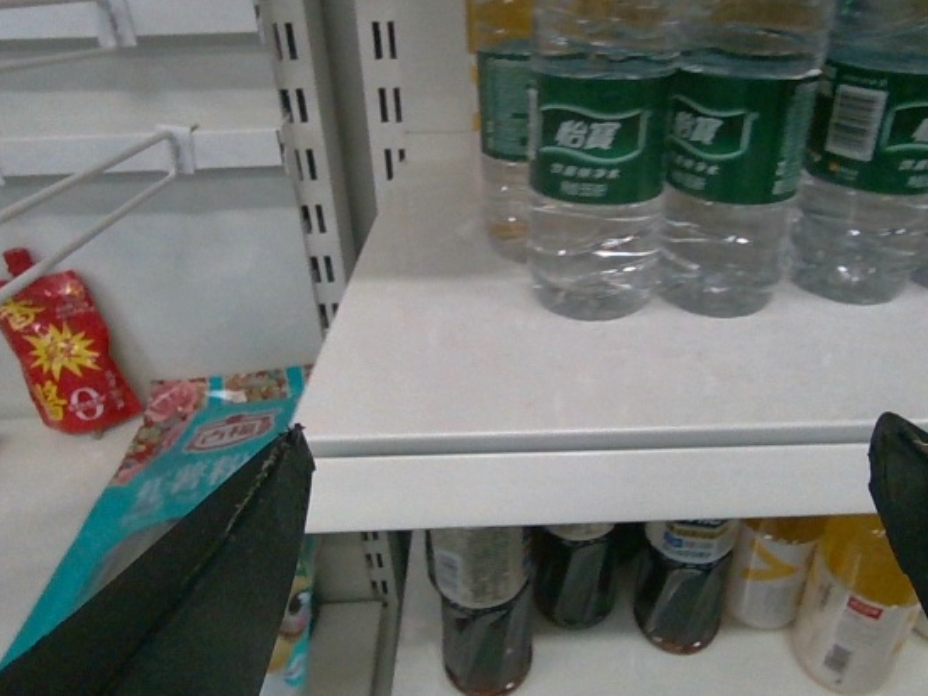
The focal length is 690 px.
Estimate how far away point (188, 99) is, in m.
0.517
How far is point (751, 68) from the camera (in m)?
0.275
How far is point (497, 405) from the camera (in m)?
0.280
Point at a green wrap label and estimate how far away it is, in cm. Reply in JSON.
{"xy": [737, 129], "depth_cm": 28.6}
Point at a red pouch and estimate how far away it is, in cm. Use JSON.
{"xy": [53, 324], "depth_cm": 58.8}
